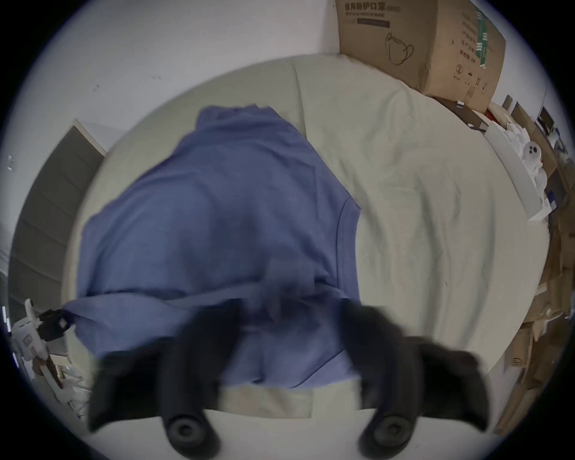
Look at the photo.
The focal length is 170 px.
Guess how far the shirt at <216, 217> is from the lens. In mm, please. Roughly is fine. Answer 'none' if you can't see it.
211

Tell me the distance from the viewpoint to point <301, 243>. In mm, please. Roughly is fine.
188

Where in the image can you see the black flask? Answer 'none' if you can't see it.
none

